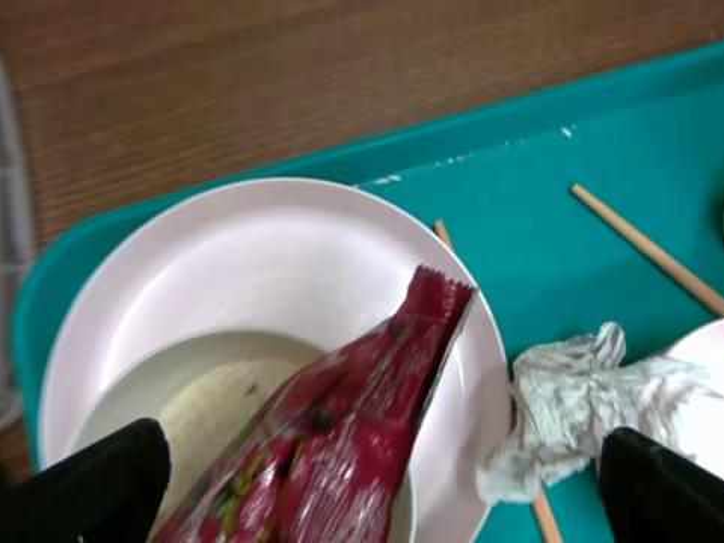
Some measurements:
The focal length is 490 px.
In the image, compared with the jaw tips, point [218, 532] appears lower.
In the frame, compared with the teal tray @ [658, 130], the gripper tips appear lower.
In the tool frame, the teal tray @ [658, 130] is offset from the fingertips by 142 mm right, 27 mm up and 190 mm forward.
